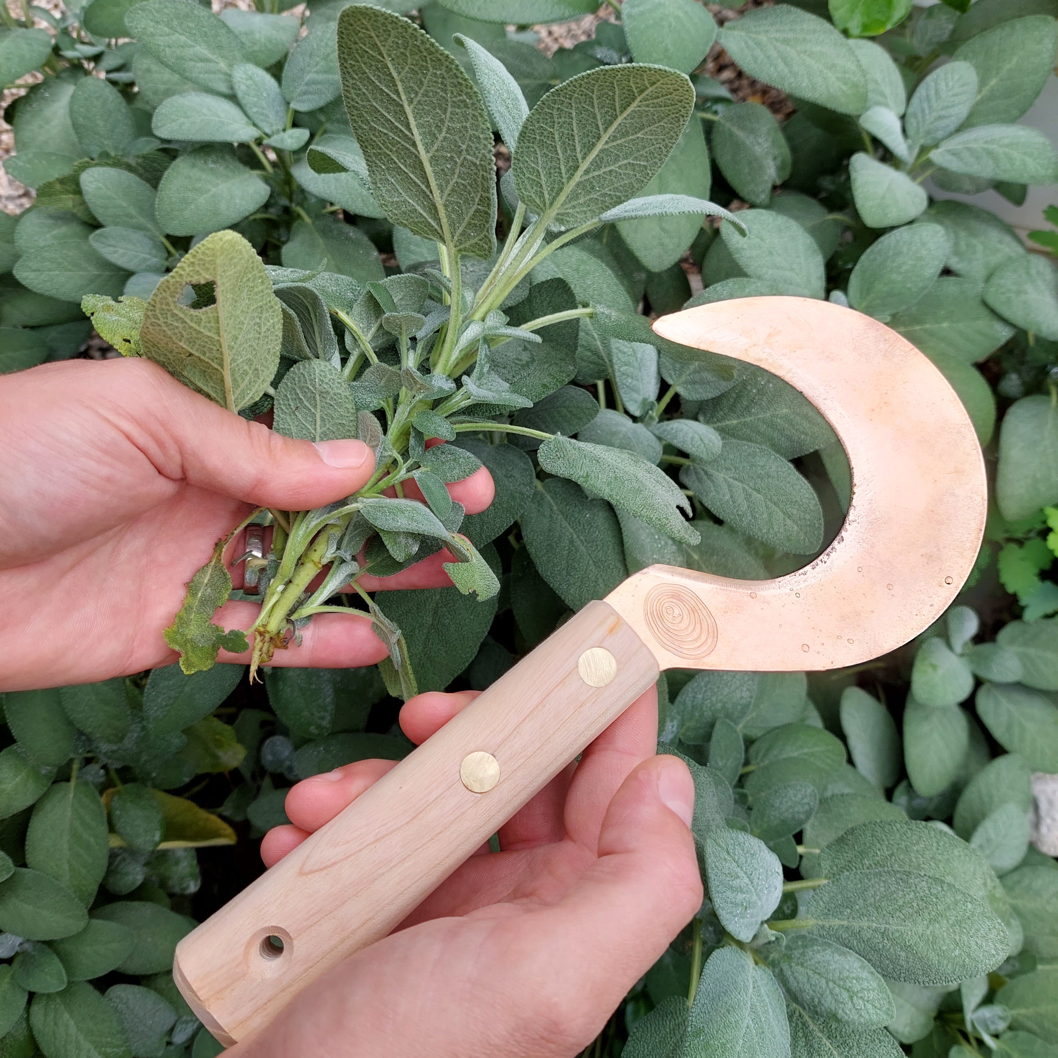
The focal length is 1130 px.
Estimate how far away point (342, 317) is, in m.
0.310
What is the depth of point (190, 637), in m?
0.308
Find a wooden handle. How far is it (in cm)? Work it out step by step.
Location: (410, 826)
Endpoints: (194, 1008), (634, 636)
Apparent span = √((634 − 194)² + (1008 − 636)²) = 576 px
True span ≈ 15.1 cm
Distance = focal length × true span / apparent span = 1130 × 15.1 / 576 = 29.6 cm
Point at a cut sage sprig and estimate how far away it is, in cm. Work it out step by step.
Location: (418, 317)
Endpoints: (190, 672), (598, 69)
Apparent span = √((598 − 190)² + (672 − 69)²) = 728 px
True span ≈ 19.2 cm
Distance = focal length × true span / apparent span = 1130 × 19.2 / 728 = 29.8 cm
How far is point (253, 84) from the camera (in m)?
0.399
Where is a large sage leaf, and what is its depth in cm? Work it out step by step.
Location: (418, 130)
Endpoints: (361, 5), (481, 257)
Apparent span = √((481 − 361)² + (257 − 5)²) = 279 px
True span ≈ 6.6 cm
Distance = focal length × true span / apparent span = 1130 × 6.6 / 279 = 26.7 cm
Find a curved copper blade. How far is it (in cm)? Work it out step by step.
Location: (882, 516)
Endpoints: (778, 669), (889, 329)
Apparent span = √((889 − 778)² + (669 − 329)²) = 358 px
True span ≈ 10.5 cm
Distance = focal length × true span / apparent span = 1130 × 10.5 / 358 = 33.1 cm
